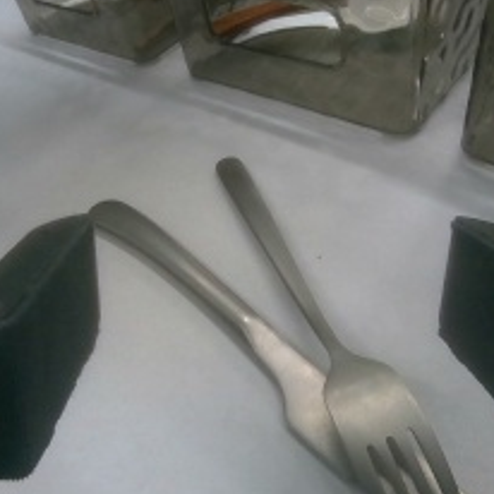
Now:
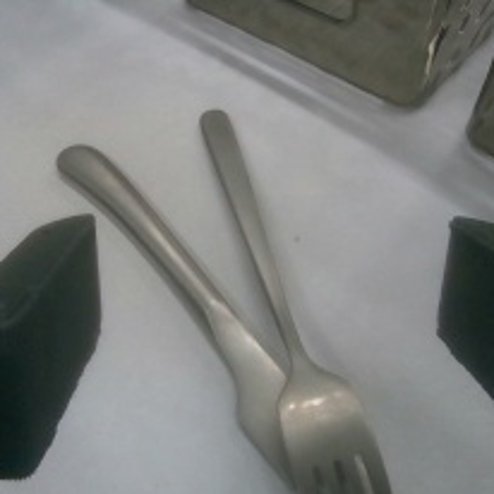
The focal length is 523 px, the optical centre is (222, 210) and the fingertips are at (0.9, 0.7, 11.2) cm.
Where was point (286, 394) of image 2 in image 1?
[330, 383]
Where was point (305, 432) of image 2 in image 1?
[353, 414]
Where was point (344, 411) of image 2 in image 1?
[389, 390]
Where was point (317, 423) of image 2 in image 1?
[364, 404]
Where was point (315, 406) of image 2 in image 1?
[359, 389]
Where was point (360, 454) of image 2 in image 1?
[411, 430]
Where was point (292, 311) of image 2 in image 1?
[325, 317]
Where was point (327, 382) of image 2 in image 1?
[368, 367]
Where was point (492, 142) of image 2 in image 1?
[487, 151]
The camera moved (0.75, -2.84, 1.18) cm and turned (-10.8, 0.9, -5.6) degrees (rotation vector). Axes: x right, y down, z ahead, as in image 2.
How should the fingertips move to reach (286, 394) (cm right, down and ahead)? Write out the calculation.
Match in image 1: (330, 383)
Lens distortion: small
Without the rotation = (330, 383) rotated by (10.8, -0.9, 5.6) degrees = (305, 287)
Parallax in y = 287 - 394 = -107 px
Pixels from centre = 287 - 210 = 77 px
Depth = (focal length * move down - pixels from centre * move ahead) / parallax = (523 * (-2.84) - 77 * 1.18) / (-107) = (-1485.32 - 90.86) / (-107) = -1576.18 / (-107) = 14.7 cm
Right of the camera = (x - centre x) * depth / focal length = (286 - 222) * 14.7 / 523 = 1.8 cm
Down from the camera = (y - centre y) * depth / focal length = (394 - 210) * 14.7 / 523 = 5.2 cm
From the fingertips = (right, down, depth) - fingertips = (1.8, 5.2, 14.7) - (0.9, 0.7, 11.2) = (0.9, 4.5, 3.5) cm
Is that point where the fingertips would close? no
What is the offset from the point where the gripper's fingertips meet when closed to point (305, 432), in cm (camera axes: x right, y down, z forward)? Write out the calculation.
Match in image 1: (353, 414)
Lens distortion: small
Without the rotation = (353, 414) rotated by (10.8, -0.9, 5.6) degrees = (323, 317)
Parallax in y = 317 - 432 = -115 px
Pixels from centre = 317 - 210 = 107 px
Depth = (focal length * move down - pixels from centre * move ahead) / parallax = (523 * (-2.84) - 107 * 1.18) / (-115) = (-1485.32 - 126.26) / (-115) = -1611.58 / (-115) = 14.0 cm
Right of the camera = (x - centre x) * depth / focal length = (305 - 222) * 14.0 / 523 = 2.2 cm
Down from the camera = (y - centre y) * depth / focal length = (432 - 210) * 14.0 / 523 = 5.9 cm
From the fingertips = (right, down, depth) - fingertips = (2.2, 5.9, 14.0) - (0.9, 0.7, 11.2) = (1.3, 5.2, 2.8) cm
Is that point where the fingertips would close? no
